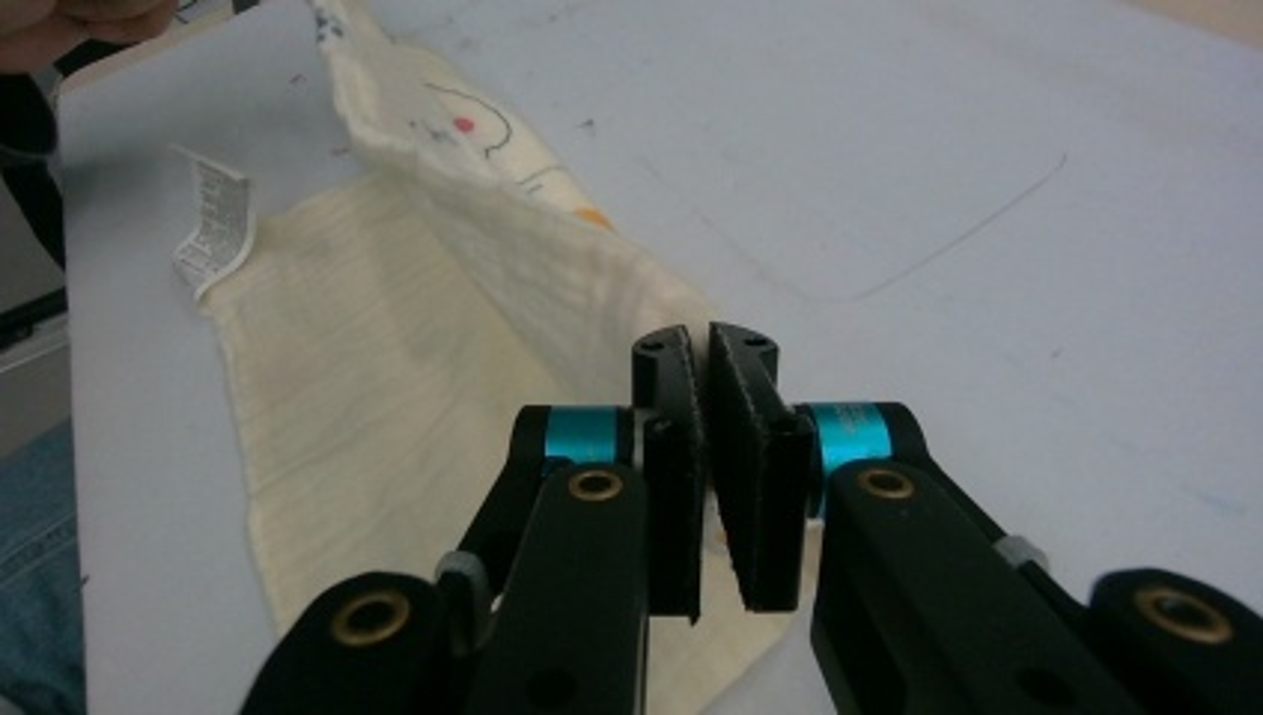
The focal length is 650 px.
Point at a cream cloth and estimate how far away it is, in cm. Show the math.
Pixel: (433, 305)
Edges: (244, 447), (536, 141)
Apparent size = sqrt((536 - 244)**2 + (447 - 141)**2) = 423 px
True size ~ 18.6 cm
Distance = focal length * true size / apparent size = 650 * 18.6 / 423 = 28.6 cm
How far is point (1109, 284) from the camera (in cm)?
22.2
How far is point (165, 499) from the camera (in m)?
0.234
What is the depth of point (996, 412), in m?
0.202
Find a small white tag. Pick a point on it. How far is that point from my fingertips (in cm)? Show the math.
Where the fingertips would meet: at (681, 394), depth ~ 11.2 cm
Small white tag: at (212, 251), depth ~ 30.0 cm
Ahead = object depth - fingertip depth = 30.0 - 11.2 = 18.8 cm
Right of the fingertips ~ -20.3 cm
Down from the fingertips ~ -5.5 cm
Distance = sqrt(ahead**2 + right**2 + down**2) = sqrt(18.8**2 + (-20.3)**2 + (-5.5)**2) = 28.2 cm
